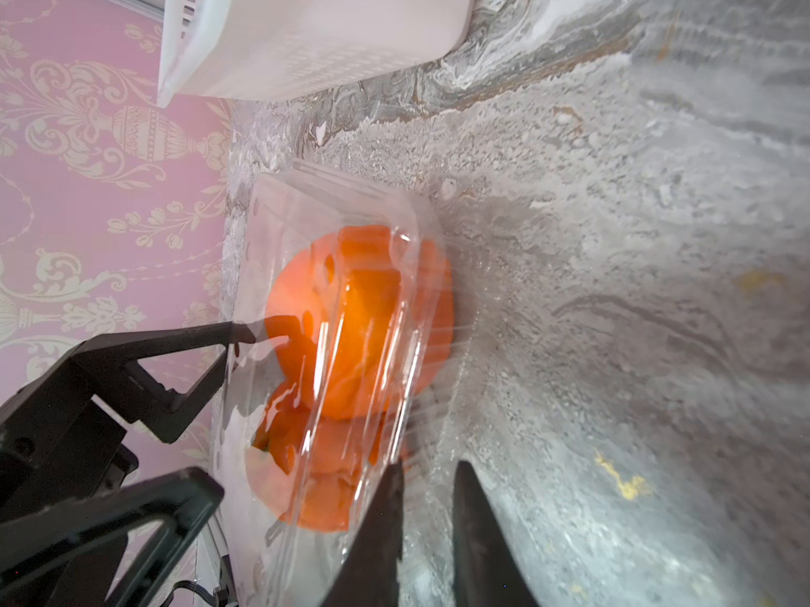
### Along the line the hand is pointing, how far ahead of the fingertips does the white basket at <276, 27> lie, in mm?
87 millimeters

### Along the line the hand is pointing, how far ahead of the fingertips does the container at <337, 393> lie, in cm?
3.9 centimeters

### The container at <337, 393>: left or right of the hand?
left

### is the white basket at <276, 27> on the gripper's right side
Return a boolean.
false

